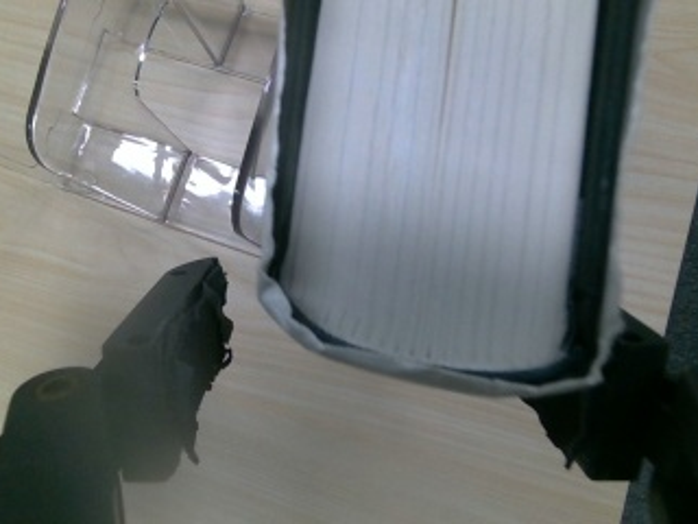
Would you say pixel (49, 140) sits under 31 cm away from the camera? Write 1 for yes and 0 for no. 1
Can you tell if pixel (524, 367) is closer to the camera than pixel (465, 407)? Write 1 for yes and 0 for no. 1
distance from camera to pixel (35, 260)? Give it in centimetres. Somewhere near 28.2 cm.
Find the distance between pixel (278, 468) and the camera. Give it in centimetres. About 26.4 cm.
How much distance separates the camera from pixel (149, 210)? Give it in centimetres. It's 28.0 cm away.
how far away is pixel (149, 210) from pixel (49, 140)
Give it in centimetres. That's roughly 11.5 cm.
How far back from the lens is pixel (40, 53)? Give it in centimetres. Estimated at 29.3 cm.
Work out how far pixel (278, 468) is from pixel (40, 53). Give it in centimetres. It comes to 29.9 cm.
